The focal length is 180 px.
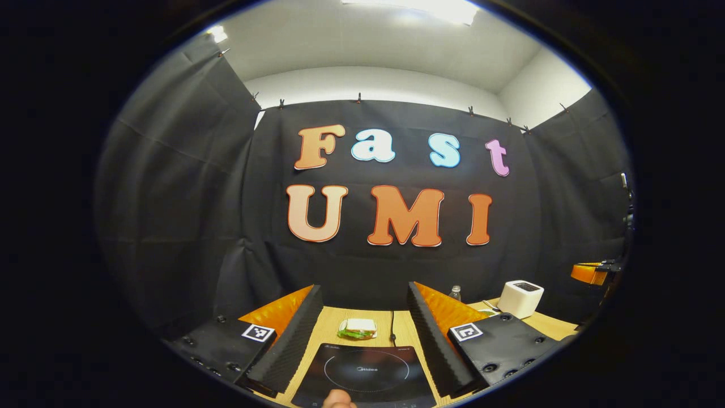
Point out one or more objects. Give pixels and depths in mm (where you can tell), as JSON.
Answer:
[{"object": "sandwich", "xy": [358, 328], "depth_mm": 522}, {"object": "black induction cooktop", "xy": [365, 374]}]

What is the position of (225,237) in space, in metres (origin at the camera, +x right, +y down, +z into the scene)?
(-0.683, 0.176, 0.713)

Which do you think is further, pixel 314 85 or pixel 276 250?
pixel 314 85

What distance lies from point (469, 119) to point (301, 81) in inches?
57.80

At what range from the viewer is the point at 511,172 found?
88.0 cm

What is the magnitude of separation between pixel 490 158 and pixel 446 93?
854 mm

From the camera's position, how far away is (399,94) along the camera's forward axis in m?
1.202

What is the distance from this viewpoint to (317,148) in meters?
1.030

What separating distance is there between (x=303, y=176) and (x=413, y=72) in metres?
1.529

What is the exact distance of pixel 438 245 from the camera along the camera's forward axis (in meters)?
0.850

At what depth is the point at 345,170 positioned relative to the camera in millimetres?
978

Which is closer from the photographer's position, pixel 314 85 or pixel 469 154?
pixel 469 154

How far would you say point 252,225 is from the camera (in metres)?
0.901

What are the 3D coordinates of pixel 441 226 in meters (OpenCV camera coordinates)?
(0.412, 0.120, 0.866)

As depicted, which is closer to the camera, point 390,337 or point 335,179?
point 390,337

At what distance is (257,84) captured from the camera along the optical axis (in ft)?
3.851

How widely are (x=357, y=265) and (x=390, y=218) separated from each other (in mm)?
316

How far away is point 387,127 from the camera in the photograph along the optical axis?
40.20 inches
